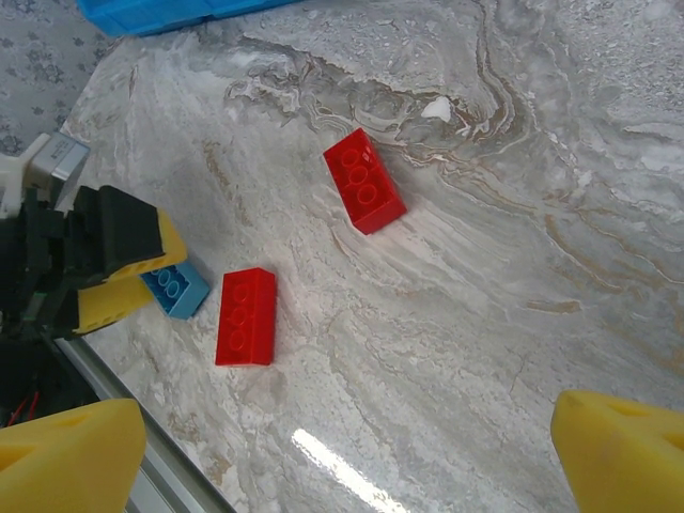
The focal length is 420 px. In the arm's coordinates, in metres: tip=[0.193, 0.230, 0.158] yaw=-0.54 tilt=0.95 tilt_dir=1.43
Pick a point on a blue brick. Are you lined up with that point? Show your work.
Blue brick: at (179, 289)
Spot straight below the gripper: (484, 425)
Gap right in the picture: about -0.206 m
Gap up in the picture: about 0.101 m
Picture right, in the arm's axes = (cos(yaw), sin(yaw)) = (cos(-0.54), sin(-0.54)) = (0.858, -0.514)
Picture up, in the arm's axes = (-sin(yaw), cos(yaw)) = (0.514, 0.858)
Move = gap right * picture right + gap up * picture up = -0.206 * (0.858, -0.514) + 0.101 * (0.514, 0.858) = (-0.125, 0.193) m
Target = tip + move = (0.193, 0.230) + (-0.125, 0.193) = (0.068, 0.423) m
Length of the move = sqrt((-0.125)^2 + 0.193^2) = 0.230 m
Lined up (within 0.02 m)? 0.230 >= 0.02, so no
